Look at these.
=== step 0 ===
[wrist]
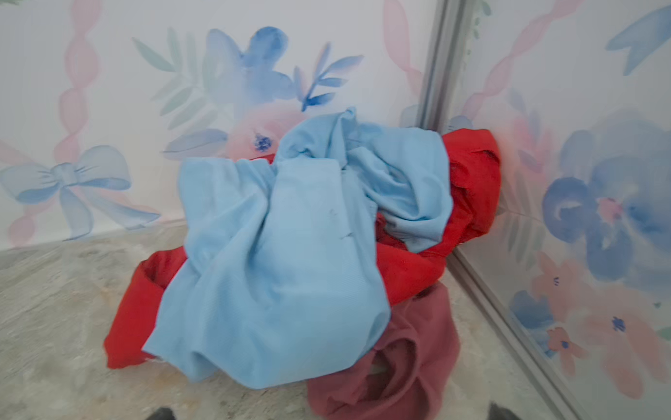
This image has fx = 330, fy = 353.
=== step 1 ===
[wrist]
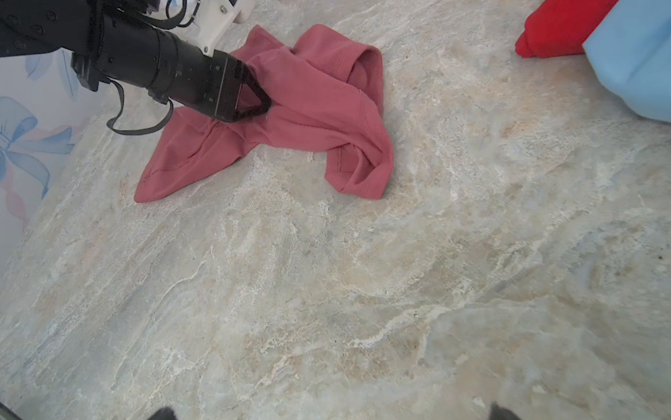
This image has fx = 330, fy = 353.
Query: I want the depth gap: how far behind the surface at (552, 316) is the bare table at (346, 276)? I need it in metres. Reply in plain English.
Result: Roughly 0.074 metres.
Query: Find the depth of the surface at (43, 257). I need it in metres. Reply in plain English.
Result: It's about 0.514 metres away.
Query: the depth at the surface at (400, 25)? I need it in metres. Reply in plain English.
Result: Somewhere near 0.449 metres.
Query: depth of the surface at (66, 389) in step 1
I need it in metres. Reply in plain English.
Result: It's roughly 0.381 metres from the lens.
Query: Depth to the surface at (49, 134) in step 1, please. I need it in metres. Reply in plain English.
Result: Around 0.638 metres.
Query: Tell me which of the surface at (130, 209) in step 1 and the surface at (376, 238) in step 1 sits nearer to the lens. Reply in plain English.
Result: The surface at (376, 238) in step 1 is nearer the lens.
